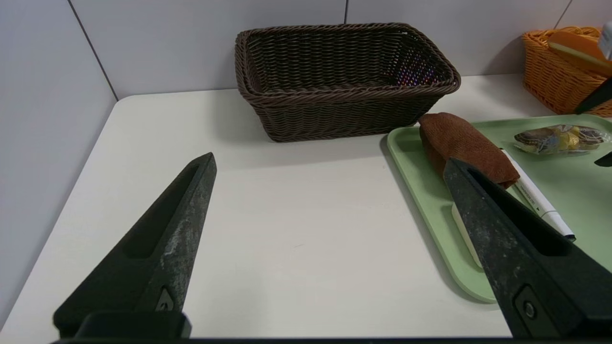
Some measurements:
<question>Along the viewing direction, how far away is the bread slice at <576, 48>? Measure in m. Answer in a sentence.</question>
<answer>From the look of it, the bread slice at <576, 48> is 0.457 m from the camera.</answer>
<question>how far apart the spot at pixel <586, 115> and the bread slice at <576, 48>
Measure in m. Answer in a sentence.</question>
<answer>distance from the spot at pixel <586, 115> to the bread slice at <576, 48> is roughly 0.120 m</answer>
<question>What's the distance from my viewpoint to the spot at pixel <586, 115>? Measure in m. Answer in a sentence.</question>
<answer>From the viewpoint of this photo, the spot at pixel <586, 115> is 0.505 m away.</answer>
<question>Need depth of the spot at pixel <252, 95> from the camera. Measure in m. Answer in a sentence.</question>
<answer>The range from the camera to the spot at pixel <252, 95> is 0.367 m.</answer>
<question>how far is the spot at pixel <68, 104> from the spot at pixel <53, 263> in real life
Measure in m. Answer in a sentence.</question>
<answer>As the crow flies, the spot at pixel <53, 263> to the spot at pixel <68, 104> is 0.214 m.</answer>
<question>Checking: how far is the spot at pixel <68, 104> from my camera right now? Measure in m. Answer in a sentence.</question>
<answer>Looking through the camera, the spot at pixel <68, 104> is about 0.409 m away.</answer>
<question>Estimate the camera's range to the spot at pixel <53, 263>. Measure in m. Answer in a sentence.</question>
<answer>The depth at the spot at pixel <53, 263> is 0.323 m.</answer>
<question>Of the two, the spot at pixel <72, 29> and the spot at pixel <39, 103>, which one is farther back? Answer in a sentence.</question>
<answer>Of the pair the spot at pixel <72, 29> and the spot at pixel <39, 103>, the one farther out is the spot at pixel <72, 29>.</answer>
